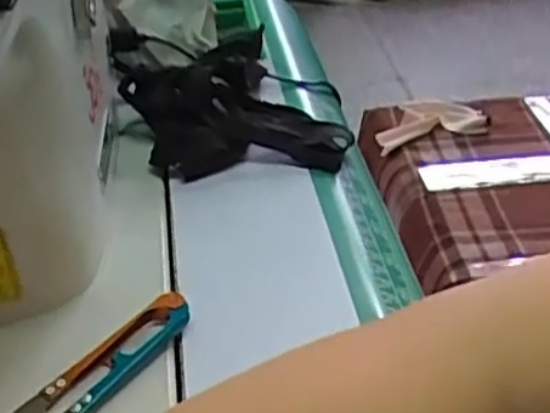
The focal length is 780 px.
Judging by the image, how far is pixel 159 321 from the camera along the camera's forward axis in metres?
0.332

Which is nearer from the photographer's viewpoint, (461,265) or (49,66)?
(49,66)

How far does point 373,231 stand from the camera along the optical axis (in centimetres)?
38.8

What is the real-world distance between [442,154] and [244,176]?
0.556 m

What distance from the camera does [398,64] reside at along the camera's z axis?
188.6 cm

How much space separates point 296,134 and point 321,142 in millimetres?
14

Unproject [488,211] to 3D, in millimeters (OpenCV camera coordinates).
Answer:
(230, 6, 836)

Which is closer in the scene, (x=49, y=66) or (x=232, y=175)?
(x=49, y=66)

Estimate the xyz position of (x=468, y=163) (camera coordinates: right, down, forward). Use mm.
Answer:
(228, -51, 918)

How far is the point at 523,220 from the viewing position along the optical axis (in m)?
0.816

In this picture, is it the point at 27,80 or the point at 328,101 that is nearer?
the point at 27,80

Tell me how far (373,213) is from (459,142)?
1.875ft

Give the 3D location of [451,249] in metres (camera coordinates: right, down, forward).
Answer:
(0.179, 0.044, 0.791)

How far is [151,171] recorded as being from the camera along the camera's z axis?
42.4 cm

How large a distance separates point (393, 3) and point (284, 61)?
5.106 feet

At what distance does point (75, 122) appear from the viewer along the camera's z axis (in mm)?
352

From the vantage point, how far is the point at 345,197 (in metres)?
0.407

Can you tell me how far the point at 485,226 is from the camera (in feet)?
2.668

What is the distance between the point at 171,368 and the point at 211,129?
0.508ft

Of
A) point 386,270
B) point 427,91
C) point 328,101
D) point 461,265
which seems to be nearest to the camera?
point 386,270

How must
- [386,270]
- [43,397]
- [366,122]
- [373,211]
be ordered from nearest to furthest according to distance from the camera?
[43,397] < [386,270] < [373,211] < [366,122]

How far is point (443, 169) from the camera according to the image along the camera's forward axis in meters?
0.905

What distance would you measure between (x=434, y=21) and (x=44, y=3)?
1578 mm
